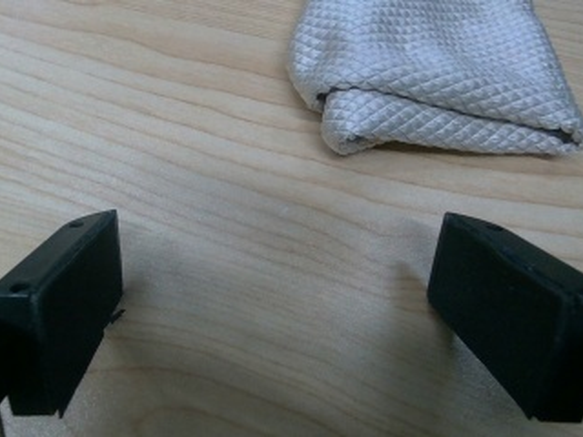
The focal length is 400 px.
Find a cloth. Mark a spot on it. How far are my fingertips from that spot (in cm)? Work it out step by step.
Where the fingertips would meet: at (267, 248), depth ≈ 11.2 cm
Cloth: at (436, 75), depth ≈ 11.2 cm
Ahead = object depth − fingertip depth = 11.2 − 11.2 = 0.0 cm
Right of the fingertips ≈ 4.8 cm
Down from the fingertips ≈ -4.9 cm
Straight-line distance = √(ahead² + right² + down²) = √(0.0² + 4.8² + (-4.9)²) = 6.9 cm
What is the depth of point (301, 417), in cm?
8.9
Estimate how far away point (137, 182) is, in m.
0.118
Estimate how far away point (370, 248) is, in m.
0.108
